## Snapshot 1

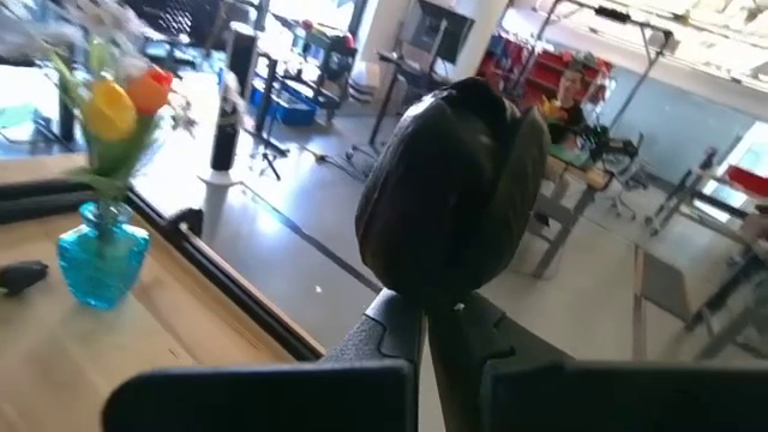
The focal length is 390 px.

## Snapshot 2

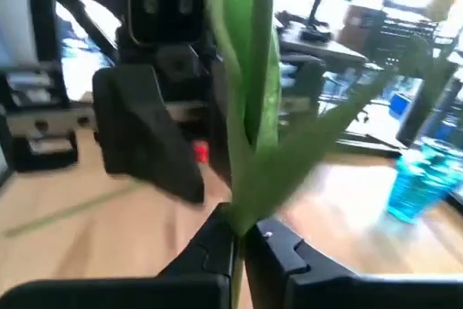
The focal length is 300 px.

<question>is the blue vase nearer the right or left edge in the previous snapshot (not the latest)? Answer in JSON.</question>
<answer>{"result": "left"}</answer>
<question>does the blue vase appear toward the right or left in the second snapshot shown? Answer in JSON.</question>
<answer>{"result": "right"}</answer>
